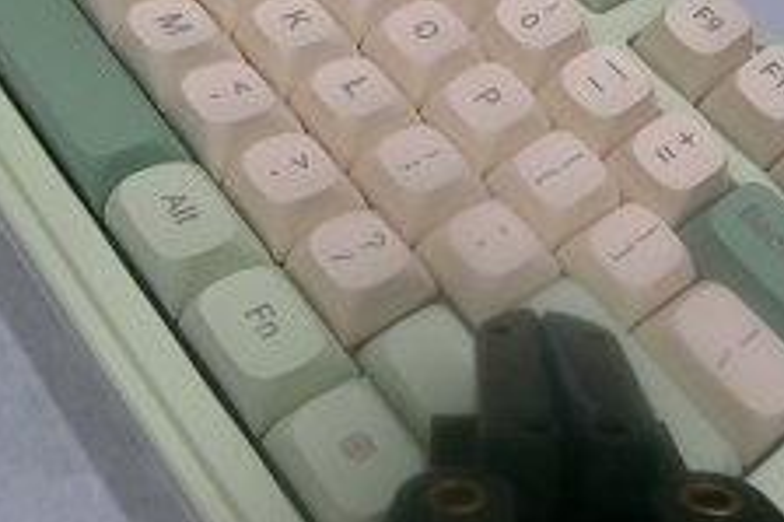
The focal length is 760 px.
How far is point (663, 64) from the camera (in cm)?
14.6
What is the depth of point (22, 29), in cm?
12.7
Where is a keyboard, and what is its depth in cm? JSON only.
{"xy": [323, 145], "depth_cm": 13.0}
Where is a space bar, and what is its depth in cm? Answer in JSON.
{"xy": [96, 120], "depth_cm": 12.1}
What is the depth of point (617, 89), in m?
0.14
